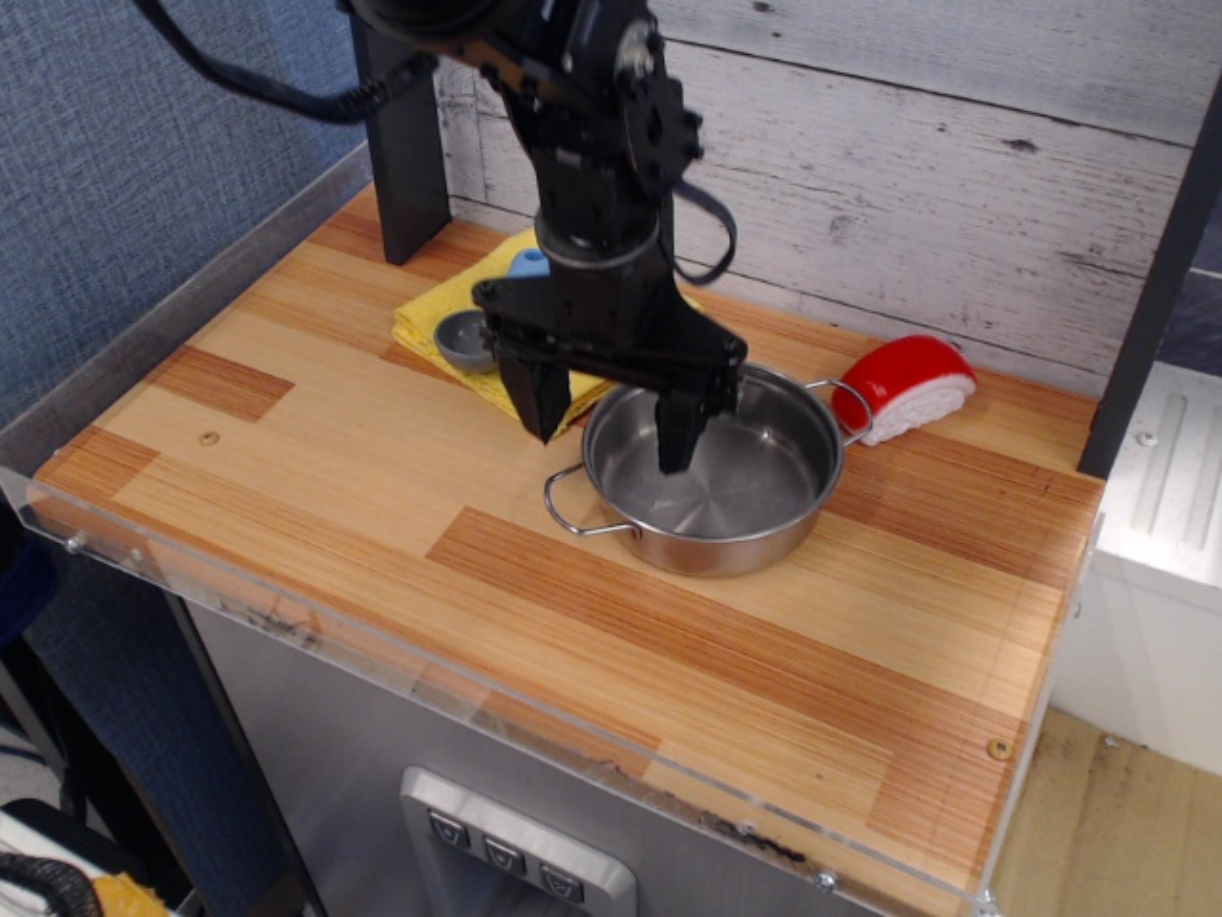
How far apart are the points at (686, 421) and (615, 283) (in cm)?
6.2
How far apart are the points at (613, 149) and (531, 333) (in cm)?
10.3
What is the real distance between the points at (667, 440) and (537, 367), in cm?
5.5
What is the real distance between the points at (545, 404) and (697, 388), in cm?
7.1
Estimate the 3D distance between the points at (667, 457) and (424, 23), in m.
0.22
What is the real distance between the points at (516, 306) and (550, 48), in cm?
13.8
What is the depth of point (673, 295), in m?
0.41
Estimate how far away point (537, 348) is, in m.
0.43
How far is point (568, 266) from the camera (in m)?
0.36
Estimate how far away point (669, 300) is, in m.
0.41
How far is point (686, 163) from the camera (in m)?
0.37
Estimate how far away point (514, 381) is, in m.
0.43
